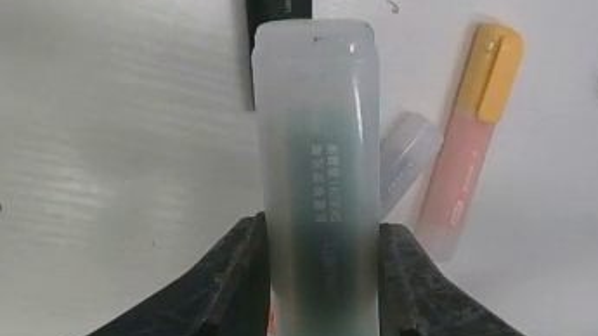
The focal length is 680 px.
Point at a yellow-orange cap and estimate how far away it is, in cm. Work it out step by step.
Location: (494, 58)
Edges: (477, 117), (504, 26)
Size in the image = sqrt((504 - 477)^2 + (117 - 26)^2) = 95 px
Actual size ≈ 4.3 cm
Distance from the camera = focal length * actual size / size in the image = 680 * 4.3 / 95 = 30.8 cm
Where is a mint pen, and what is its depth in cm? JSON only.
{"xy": [314, 66], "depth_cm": 12.2}
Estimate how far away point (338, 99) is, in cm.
12.5
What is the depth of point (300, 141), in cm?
12.8
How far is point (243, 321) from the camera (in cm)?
11.0
